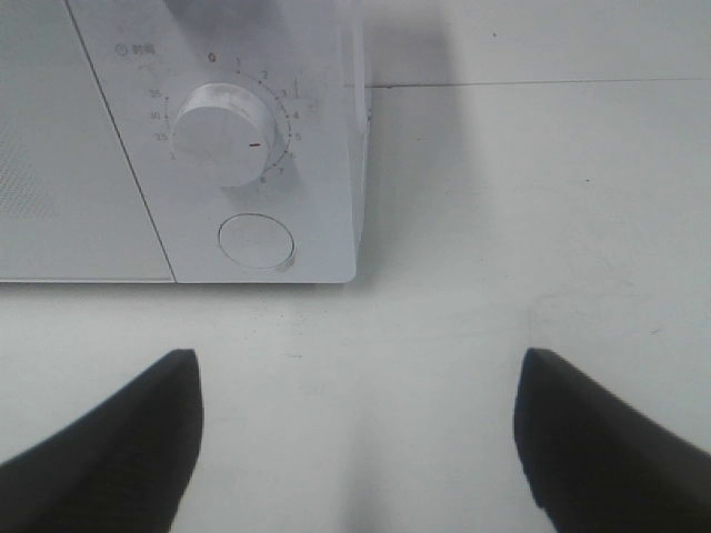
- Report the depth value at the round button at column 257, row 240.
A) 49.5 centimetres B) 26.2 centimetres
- B) 26.2 centimetres
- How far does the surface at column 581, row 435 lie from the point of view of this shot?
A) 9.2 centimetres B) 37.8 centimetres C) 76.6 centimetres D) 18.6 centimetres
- A) 9.2 centimetres
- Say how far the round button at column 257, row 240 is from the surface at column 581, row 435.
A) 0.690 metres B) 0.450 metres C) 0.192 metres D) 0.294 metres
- C) 0.192 metres
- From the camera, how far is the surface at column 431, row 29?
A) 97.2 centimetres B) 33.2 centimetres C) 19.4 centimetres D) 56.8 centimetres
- D) 56.8 centimetres
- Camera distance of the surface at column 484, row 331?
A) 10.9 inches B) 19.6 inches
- A) 10.9 inches
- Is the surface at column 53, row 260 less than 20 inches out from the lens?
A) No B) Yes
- B) Yes
